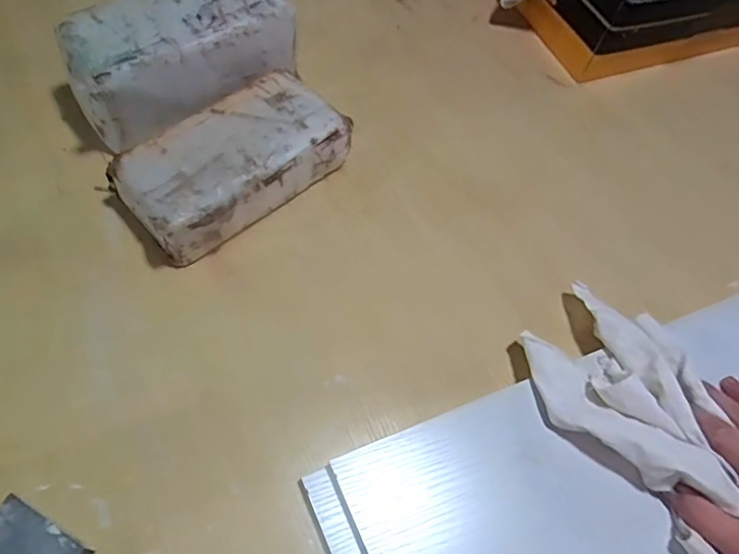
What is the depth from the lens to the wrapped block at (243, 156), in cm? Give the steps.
Opposite edges: (138, 220), (324, 100)
Physical size parallel to the image plane ≈ 21.0 cm
Apparent size = √((324 − 138)² + (220 − 100)²) = 221 px
Focal length ≈ 540 px
Depth = focal length × physical size ÷ apparent size = 540 × 21.0 ÷ 221 = 51.3 cm
